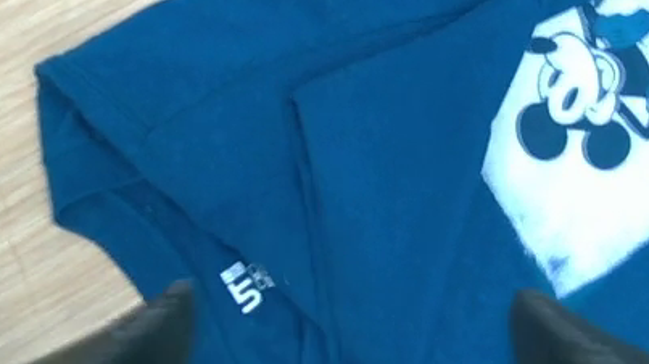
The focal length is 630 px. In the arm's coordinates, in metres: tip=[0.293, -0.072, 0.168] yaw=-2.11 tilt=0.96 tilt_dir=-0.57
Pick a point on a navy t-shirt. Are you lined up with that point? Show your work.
Navy t-shirt: at (574, 70)
Spot straight below the gripper: (342, 283)
Error right in the image ≈ 0.114 m
Error up in the image ≈ 0.106 m
Image right, in the arm's axes = (cos(yaw), sin(yaw)) = (cos(-2.11), sin(-2.11)) = (-0.513, -0.858)
Image up, in the arm's axes = (-sin(yaw), cos(yaw)) = (0.858, -0.513)
Move = error right * image right + error up * image up = 0.114 * (-0.513, -0.858) + 0.106 * (0.858, -0.513) = (0.032, -0.152) m
New position = tip + move = (0.293, -0.072) + (0.032, -0.152) = (0.325, -0.224) m
Length of the move = sqrt(0.032^2 + (-0.152)^2) = 0.155 m
Lined up (within 0.02 m)? 0.155 >= 0.02, so no
